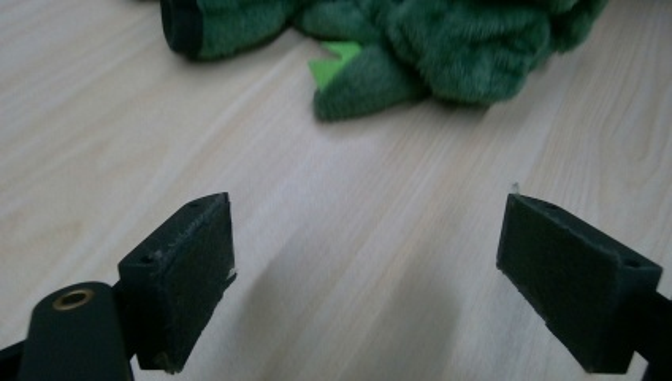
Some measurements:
Prompt: Compared with pixel 175,183, is pixel 576,327 farther from the camera?
Response: No

Prompt: If I'm looking through this camera, how far away is pixel 316,80? (Unit: centimeters) A rough figure will do. Tell me briefly.
Response: Estimated at 16 cm.

Prompt: depth from camera for pixel 57,32
(Unit: centimeters) A rough figure will do. Tell me briefly.
Response: Roughly 17 cm from the viewpoint.

Prompt: What distance is pixel 309,342 from the camera at? (Unit: centimeters) A rough figure will do. Tell me briefly.
Response: Roughly 11 cm from the viewpoint.

Prompt: What depth would a depth sensor at the camera report for pixel 430,291? (Unit: centimeters) A rough figure will do. Tell me briefly.
Response: About 12 cm from the camera.

Prompt: At what distance from the camera does pixel 481,253 appear? (Unit: centimeters) A rough figure will do. Tell me briefly.
Response: 12 cm, roughly.

